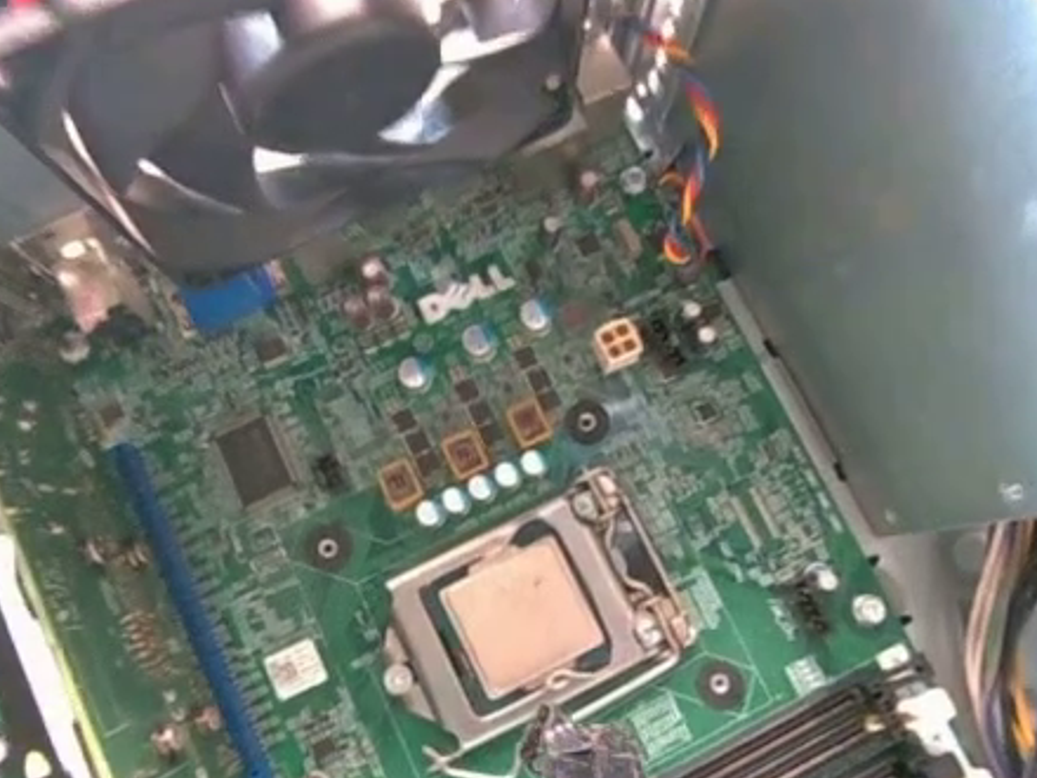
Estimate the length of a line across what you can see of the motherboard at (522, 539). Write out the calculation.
Real size ≈ 19.1 cm
Endpoints: (31, 606), (830, 498)
Size in the image = √((830 − 31)² + (606 − 498)²) = 806 px
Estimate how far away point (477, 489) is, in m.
0.24
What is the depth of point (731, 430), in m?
0.26
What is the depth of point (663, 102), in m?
0.26
